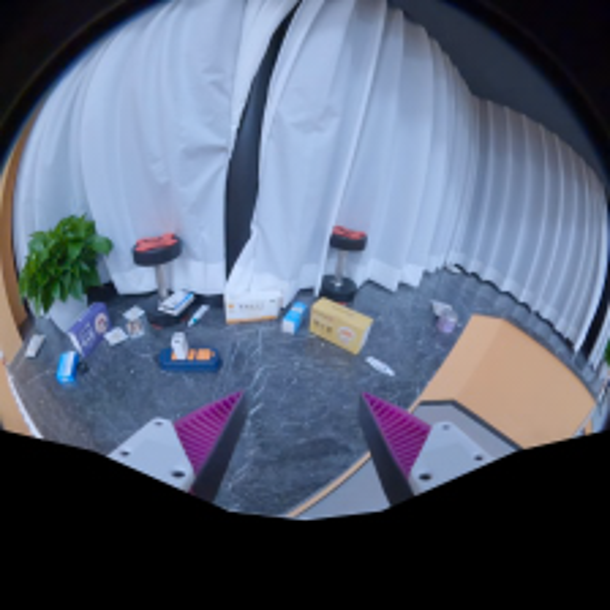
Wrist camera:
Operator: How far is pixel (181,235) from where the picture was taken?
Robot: 63.6 cm
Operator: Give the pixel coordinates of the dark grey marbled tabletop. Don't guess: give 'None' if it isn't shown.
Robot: (287,382)
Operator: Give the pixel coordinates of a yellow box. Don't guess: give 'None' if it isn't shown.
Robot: (341,325)
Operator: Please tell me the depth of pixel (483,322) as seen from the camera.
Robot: 114.3 cm
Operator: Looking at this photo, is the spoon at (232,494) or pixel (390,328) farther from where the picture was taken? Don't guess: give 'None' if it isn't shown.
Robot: None
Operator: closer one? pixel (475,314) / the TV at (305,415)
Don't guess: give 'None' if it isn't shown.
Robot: None
